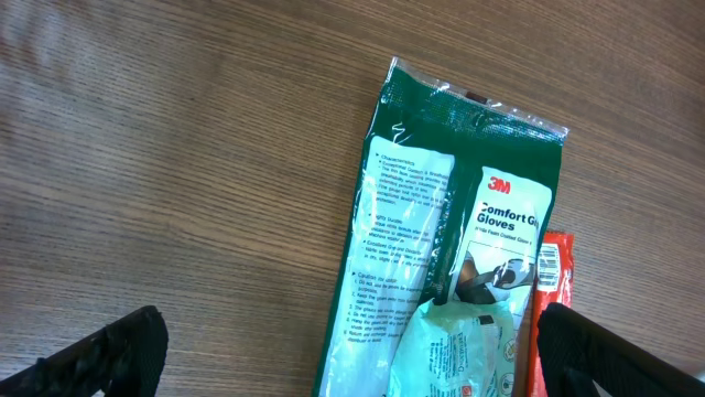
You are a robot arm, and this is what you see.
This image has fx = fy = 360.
Operator: how far the red packet from gripper fingers
(1) 20.3 cm
(2) 9.5 cm
(3) 6.5 cm
(4) 13.9 cm
Robot: 1
